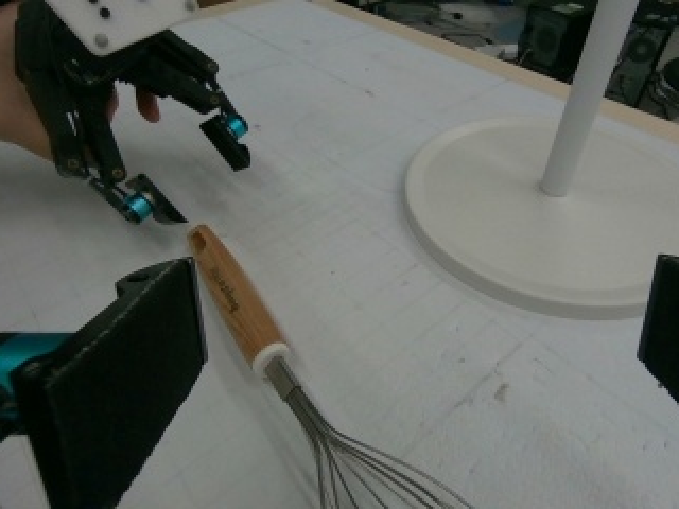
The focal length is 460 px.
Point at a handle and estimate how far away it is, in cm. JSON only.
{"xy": [240, 308], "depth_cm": 22.9}
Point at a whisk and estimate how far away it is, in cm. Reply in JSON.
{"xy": [366, 480], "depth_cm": 19.3}
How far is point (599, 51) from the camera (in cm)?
25.0
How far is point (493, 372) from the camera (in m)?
0.229
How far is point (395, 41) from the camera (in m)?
0.551
